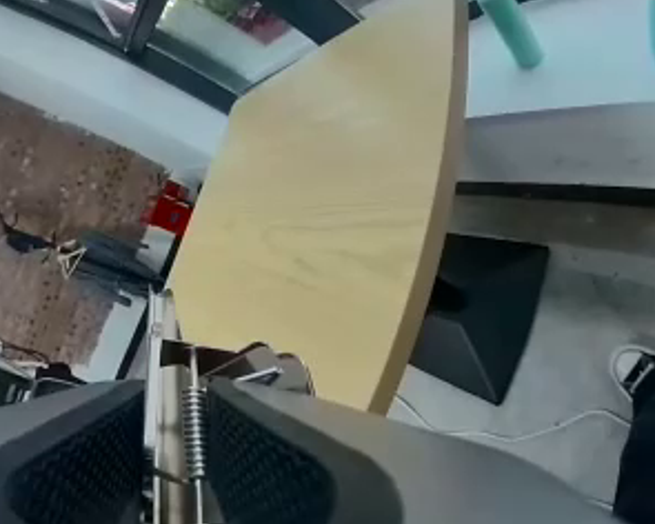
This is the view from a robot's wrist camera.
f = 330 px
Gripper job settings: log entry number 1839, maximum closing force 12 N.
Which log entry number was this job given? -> The job was given log entry number 1839.
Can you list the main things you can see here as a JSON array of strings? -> ["wooden tabletop", "black table base", "gripper with a metal spring", "white cable", "green cylindrical object", "red object", "dark-framed window", "brick wall", "black and white shoe"]
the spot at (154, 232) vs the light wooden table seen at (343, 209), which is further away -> The spot at (154, 232)
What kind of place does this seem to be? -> It looks like an indoor room with a grey floor, beside dark-framed windows.
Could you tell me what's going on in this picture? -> A gripper with dark textured fingers and a metal spring is held near a bare, pale wooden tabletop in a room with windows, a brick wall and a white cable on the floor.
